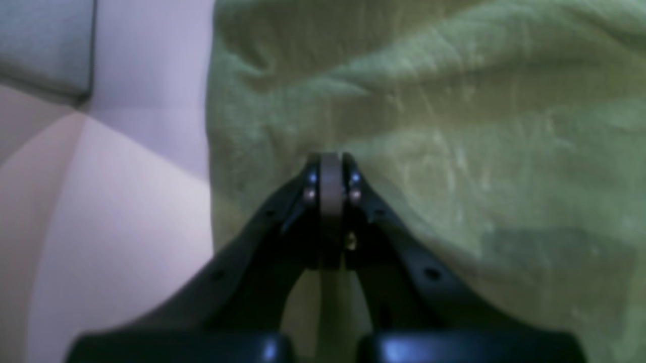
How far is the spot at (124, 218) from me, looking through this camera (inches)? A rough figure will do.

Roughly 6 in

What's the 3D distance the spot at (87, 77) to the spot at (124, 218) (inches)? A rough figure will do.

Roughly 3 in

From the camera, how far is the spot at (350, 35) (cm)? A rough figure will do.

Roughly 13 cm

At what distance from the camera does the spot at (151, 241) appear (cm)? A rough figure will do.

Roughly 15 cm

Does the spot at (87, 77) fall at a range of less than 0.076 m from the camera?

No

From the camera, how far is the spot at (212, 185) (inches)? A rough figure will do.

Roughly 5 in

